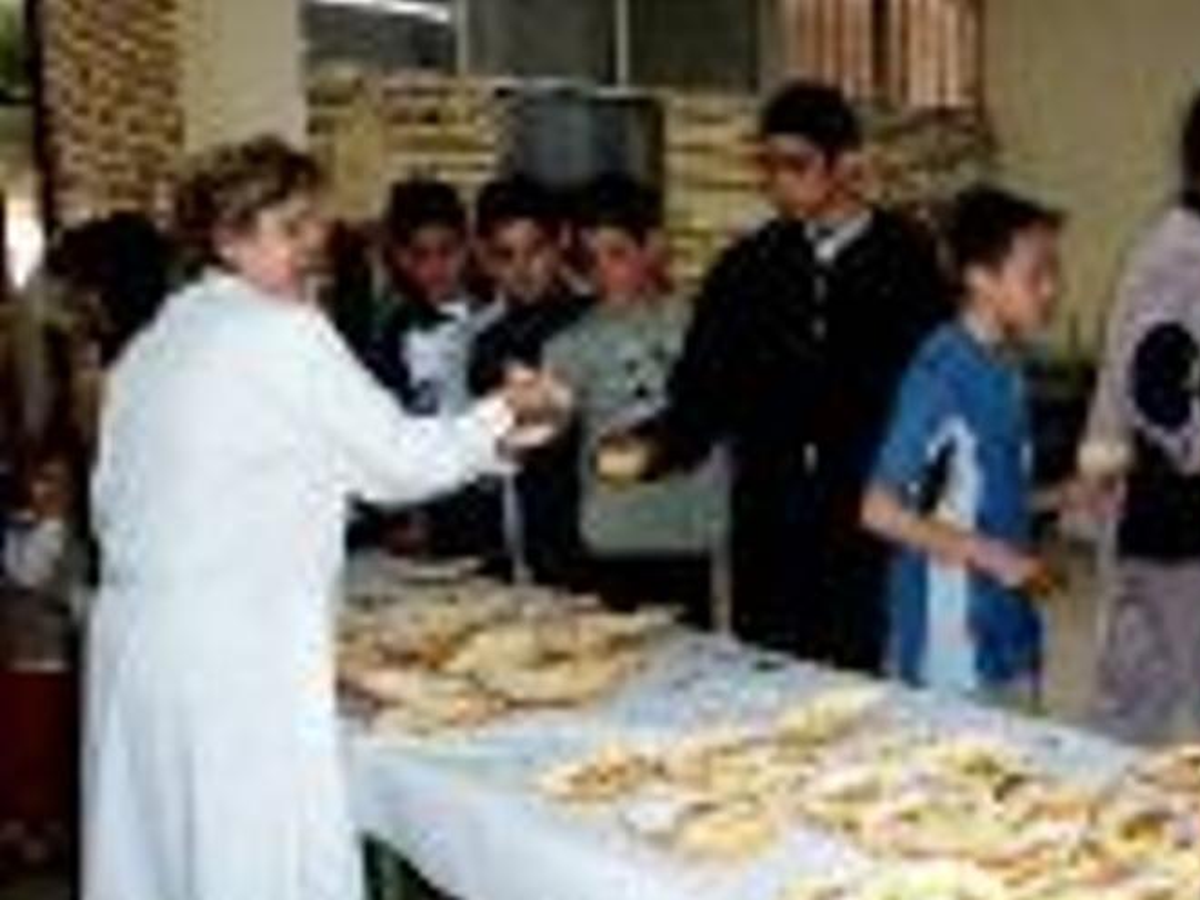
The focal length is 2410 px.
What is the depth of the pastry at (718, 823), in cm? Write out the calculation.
Opposite edges: (671, 838), (778, 824)
Actual size ≈ 13.2 cm
Size in the image = √((778 - 671)² + (838 - 824)²) = 108 px
Depth = focal length × actual size / size in the image = 2410 × 13.2 / 108 = 294.6 cm
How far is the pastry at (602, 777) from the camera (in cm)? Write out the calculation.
Opposite edges: (553, 796), (654, 754)
Actual size ≈ 14.8 cm
Size in the image = √((654 - 553)² + (796 - 754)²) = 109 px
Depth = focal length × actual size / size in the image = 2410 × 14.8 / 109 = 327.2 cm
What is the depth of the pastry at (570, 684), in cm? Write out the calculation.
Opposite edges: (478, 683), (642, 662)
Actual size ≈ 26.6 cm
Size in the image = √((642 - 478)² + (683 - 662)²) = 165 px
Depth = focal length × actual size / size in the image = 2410 × 26.6 / 165 = 388.5 cm
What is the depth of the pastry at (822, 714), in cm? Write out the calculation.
Opposite edges: (783, 739), (881, 690)
Actual size ≈ 16.2 cm
Size in the image = √((881 - 783)² + (739 - 690)²) = 110 px
Depth = focal length × actual size / size in the image = 2410 × 16.2 / 110 = 354.9 cm
